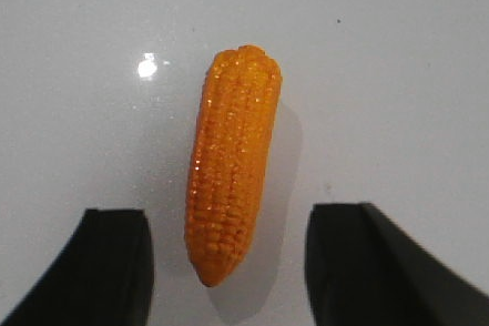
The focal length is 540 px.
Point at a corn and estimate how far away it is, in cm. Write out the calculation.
Pixel: (244, 79)
Opposite edges: (207, 285), (249, 45)
Apparent span = sqrt((249 - 207)^2 + (285 - 45)^2) = 244 px
Actual span ≈ 13.7 cm
Depth = focal length * actual span / apparent span = 540 * 13.7 / 244 = 30.3 cm
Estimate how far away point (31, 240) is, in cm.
32.6
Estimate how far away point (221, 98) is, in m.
0.30
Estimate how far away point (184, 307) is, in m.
0.30
